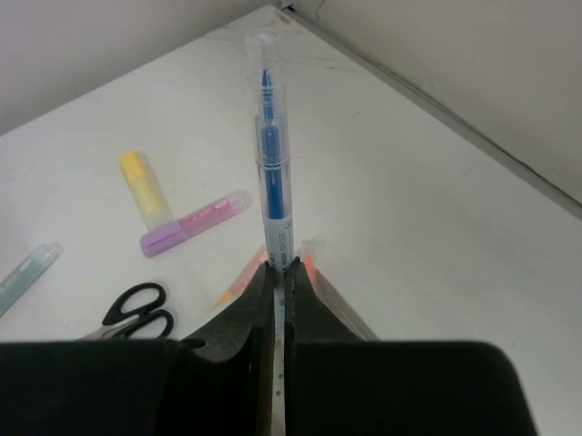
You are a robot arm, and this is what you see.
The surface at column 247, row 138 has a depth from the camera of 18 in.
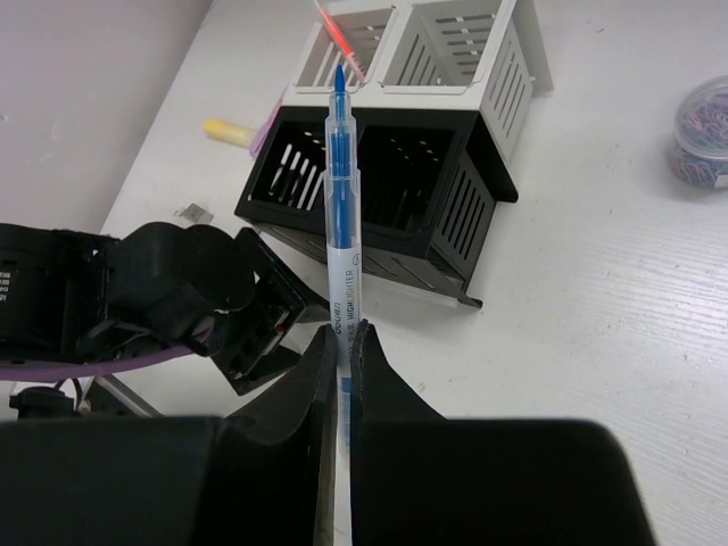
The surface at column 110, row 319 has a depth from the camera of 9 in.
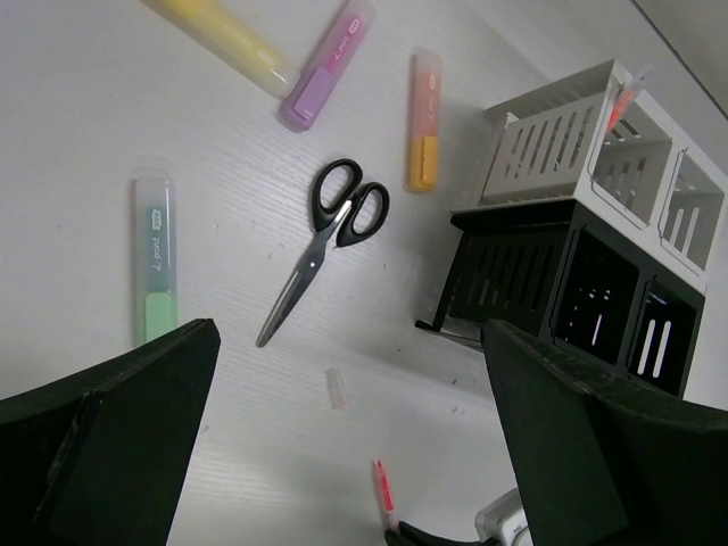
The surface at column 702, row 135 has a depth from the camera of 24 in.
